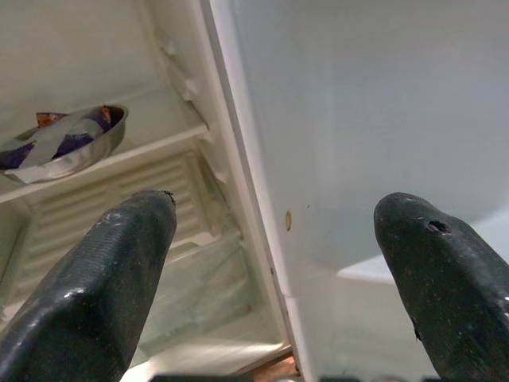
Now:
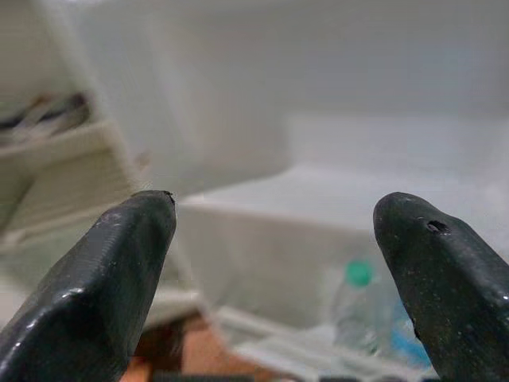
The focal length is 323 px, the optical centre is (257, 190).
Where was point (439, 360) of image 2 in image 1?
on the gripper
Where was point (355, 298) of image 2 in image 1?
out of view
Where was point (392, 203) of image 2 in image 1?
on the gripper
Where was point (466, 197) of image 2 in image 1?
out of view
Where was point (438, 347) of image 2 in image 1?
on the gripper
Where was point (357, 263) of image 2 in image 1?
out of view
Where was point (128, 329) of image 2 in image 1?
on the gripper
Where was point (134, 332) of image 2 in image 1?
on the gripper
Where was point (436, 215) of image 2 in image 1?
on the gripper
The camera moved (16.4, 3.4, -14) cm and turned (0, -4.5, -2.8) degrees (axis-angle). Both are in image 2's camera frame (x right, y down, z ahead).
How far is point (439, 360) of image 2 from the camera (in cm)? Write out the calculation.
Match in image 1: it moves with the camera, so can't triangulate
Depth by eye ≈ 7.0 cm
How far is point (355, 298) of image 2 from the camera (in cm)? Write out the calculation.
Match in image 1: out of view, so can't triangulate
Depth by eye ≈ 40.1 cm
